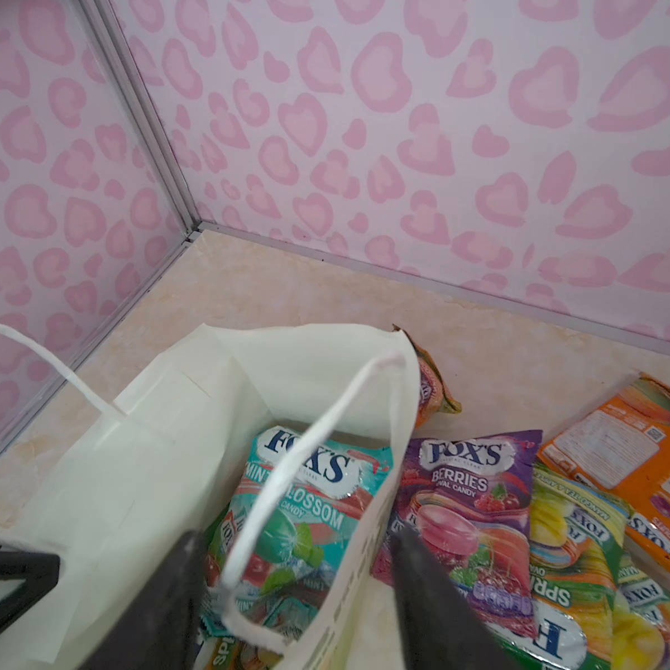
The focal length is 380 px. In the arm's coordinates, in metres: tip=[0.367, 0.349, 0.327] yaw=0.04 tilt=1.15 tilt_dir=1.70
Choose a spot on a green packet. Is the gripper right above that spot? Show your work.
Green packet: pixel (663, 633)
Where the gripper would land: (362, 632)
Gap right in the image ≈ 0.226 m
Gap up in the image ≈ -0.003 m
Image right, in the arm's axes = (cos(yaw), sin(yaw)) = (cos(0.04), sin(0.04)) = (0.999, 0.040)
Image up, in the arm's axes = (-sin(yaw), cos(yaw)) = (-0.040, 0.999)
Move = gap right × image right + gap up × image up = 0.226 × (0.999, 0.040) + (-0.003) × (-0.040, 0.999) = (0.226, 0.006) m
Target = tip + move = (0.367, 0.349) + (0.226, 0.006) = (0.593, 0.355) m
Length of the move = √(0.226² + 0.006²) = 0.226 m
Lined up (within 0.02 m)? 0.226 ≥ 0.02, so no
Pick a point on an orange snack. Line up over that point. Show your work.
Orange snack: pixel (652, 448)
Where the gripper would land: (362, 632)
Gap right in the image ≈ 0.283 m
Gap up in the image ≈ 0.127 m
Image right, in the arm's axes = (cos(yaw), sin(yaw)) = (cos(0.04), sin(0.04)) = (0.999, 0.040)
Image up, in the arm's axes = (-sin(yaw), cos(yaw)) = (-0.040, 0.999)
Move = gap right × image right + gap up × image up = 0.283 × (0.999, 0.040) + 0.127 × (-0.040, 0.999) = (0.278, 0.138) m
Target = tip + move = (0.367, 0.349) + (0.278, 0.138) = (0.645, 0.487) m
Length of the move = √(0.278² + 0.138²) = 0.310 m
Lined up before the move (within 0.02 m)? 0.310 ≥ 0.02, so no
